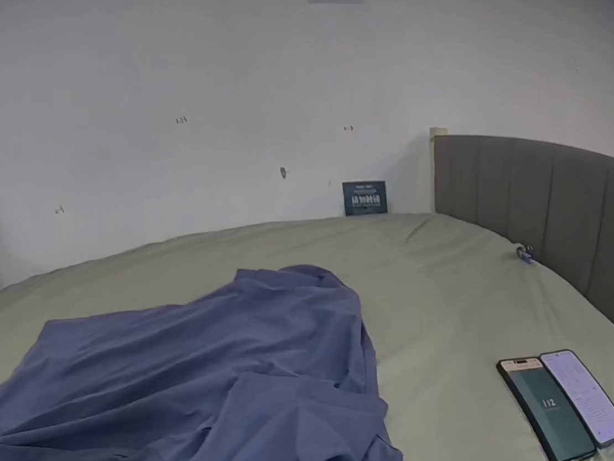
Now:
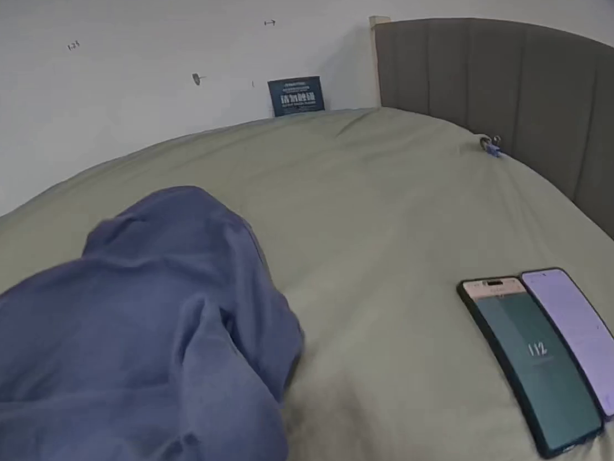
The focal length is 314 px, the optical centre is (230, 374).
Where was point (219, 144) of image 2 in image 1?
[307, 237]
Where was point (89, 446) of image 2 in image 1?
[264, 444]
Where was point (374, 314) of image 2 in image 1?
[444, 379]
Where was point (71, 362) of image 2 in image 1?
[231, 388]
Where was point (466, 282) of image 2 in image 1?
[502, 361]
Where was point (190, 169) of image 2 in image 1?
[289, 257]
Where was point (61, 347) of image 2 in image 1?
[219, 377]
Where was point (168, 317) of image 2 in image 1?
[312, 367]
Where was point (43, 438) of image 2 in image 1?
[215, 438]
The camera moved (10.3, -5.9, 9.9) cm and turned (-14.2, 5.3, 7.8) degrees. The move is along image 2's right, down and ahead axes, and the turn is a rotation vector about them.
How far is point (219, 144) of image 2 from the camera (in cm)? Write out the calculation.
In image 1: (307, 237)
Lens distortion: too large to triangulate
Depth ≈ 59.6 cm
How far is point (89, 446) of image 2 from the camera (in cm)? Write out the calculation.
In image 1: (264, 444)
Lens distortion: too large to triangulate
Depth ≈ 19.5 cm
